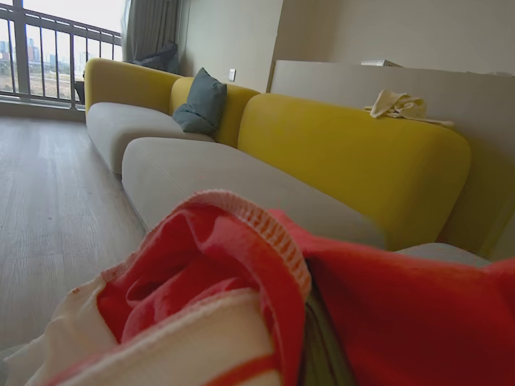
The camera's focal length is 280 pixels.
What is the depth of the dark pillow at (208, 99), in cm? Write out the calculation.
True size ≈ 32.0 cm
Opposite edges: (188, 132), (219, 81)
Size in the image = √((219 - 188)² + (132 - 81)²) = 60 px
Depth = focal length · true size / size in the image = 280 · 32.0 / 60 = 149.3 cm
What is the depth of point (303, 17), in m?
1.749
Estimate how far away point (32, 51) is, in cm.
242.9
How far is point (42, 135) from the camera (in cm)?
207.1
